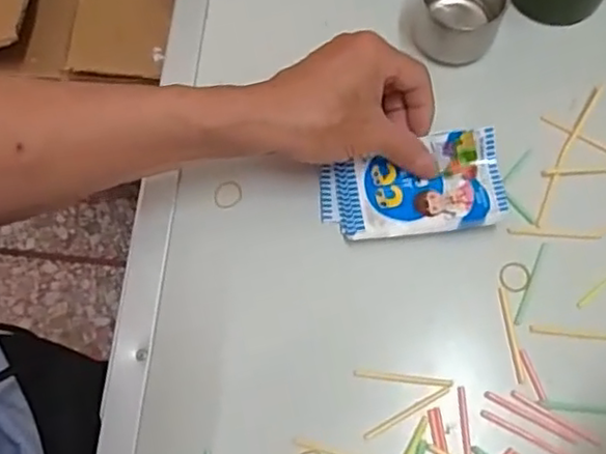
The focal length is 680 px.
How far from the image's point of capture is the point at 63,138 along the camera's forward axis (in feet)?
1.227

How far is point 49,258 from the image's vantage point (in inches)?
46.66

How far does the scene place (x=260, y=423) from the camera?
433mm

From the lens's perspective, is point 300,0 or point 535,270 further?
point 300,0

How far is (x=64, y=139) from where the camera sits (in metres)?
0.374

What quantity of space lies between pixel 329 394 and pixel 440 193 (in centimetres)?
15.6

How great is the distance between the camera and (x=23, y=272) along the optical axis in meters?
1.182

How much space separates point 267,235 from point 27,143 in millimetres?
174

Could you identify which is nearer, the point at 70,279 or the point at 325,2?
the point at 325,2

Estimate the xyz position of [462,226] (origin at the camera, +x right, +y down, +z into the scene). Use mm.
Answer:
(107, 0, 454)

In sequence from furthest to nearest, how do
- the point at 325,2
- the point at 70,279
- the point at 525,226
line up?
the point at 70,279, the point at 325,2, the point at 525,226

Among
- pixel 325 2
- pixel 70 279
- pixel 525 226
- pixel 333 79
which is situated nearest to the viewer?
pixel 333 79

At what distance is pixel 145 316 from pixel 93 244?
797 mm

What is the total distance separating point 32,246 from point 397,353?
0.921 meters

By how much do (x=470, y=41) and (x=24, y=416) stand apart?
38.8 centimetres

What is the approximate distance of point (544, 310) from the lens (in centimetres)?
45.0

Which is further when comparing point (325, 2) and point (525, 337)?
point (325, 2)

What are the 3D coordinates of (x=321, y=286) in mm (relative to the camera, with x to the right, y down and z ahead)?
(12, 41, 464)

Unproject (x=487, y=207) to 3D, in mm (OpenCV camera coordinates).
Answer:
(125, -13, 457)

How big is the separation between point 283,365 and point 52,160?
0.194 metres

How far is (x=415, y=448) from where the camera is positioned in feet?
1.382

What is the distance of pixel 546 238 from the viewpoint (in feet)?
1.532

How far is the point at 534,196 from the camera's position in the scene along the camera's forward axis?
1.561ft
